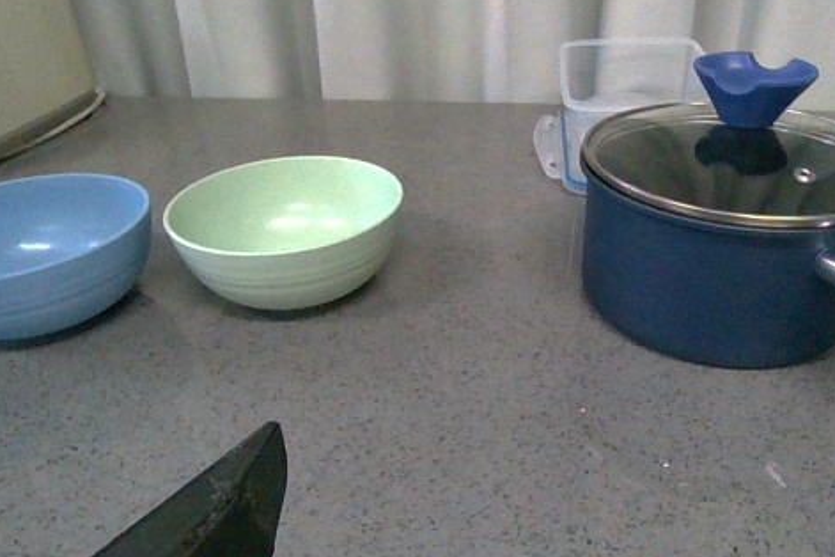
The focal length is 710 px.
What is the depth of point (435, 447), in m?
0.311
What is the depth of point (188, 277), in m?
0.437
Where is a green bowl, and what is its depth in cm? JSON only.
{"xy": [288, 231], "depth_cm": 46.4}
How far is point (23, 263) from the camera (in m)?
0.432
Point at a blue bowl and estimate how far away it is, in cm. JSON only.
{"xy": [52, 274], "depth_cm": 34.1}
